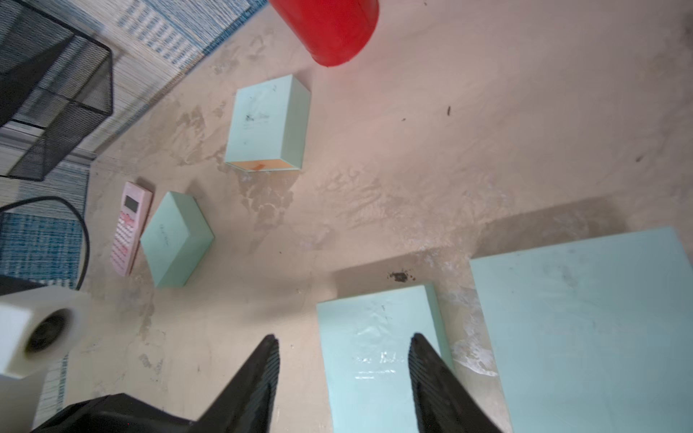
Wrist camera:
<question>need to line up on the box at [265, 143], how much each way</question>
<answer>8.7cm left and 3.3cm up.</answer>
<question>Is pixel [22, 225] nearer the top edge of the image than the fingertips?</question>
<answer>Yes.</answer>
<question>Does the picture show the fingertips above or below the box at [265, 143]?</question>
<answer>Below.</answer>
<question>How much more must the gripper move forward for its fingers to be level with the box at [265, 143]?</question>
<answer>21.5cm.</answer>
